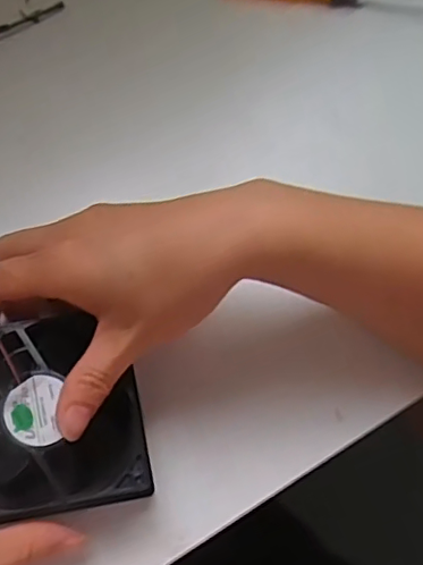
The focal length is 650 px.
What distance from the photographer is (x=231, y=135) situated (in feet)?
1.56

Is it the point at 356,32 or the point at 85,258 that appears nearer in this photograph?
the point at 85,258

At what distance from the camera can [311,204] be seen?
0.985 feet

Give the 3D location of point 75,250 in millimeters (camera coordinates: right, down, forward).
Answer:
(-61, -14, 289)

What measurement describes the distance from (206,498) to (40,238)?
15.6 centimetres

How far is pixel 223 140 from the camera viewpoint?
0.48m

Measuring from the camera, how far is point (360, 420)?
0.34 meters

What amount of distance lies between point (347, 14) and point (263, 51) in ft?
0.19

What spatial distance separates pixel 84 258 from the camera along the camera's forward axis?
28.6cm

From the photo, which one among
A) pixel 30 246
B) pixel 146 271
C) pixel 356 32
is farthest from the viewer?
pixel 356 32

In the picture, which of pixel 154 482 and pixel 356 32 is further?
pixel 356 32

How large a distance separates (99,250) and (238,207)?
6.3cm

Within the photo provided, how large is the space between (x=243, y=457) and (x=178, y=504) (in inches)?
1.67

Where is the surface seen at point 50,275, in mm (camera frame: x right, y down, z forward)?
(-73, -3, 292)

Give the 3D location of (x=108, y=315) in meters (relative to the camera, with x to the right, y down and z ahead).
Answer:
(-0.047, 0.015, 0.291)

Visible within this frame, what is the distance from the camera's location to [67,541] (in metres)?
0.29

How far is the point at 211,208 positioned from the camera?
0.28m

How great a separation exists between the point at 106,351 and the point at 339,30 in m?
0.29

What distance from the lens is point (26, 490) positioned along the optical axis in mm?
289

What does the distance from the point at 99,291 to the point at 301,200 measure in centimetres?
9.9

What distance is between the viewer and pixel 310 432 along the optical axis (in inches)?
13.49

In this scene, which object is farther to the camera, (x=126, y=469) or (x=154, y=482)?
(x=154, y=482)

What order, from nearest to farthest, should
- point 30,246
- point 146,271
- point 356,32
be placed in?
point 146,271 → point 30,246 → point 356,32
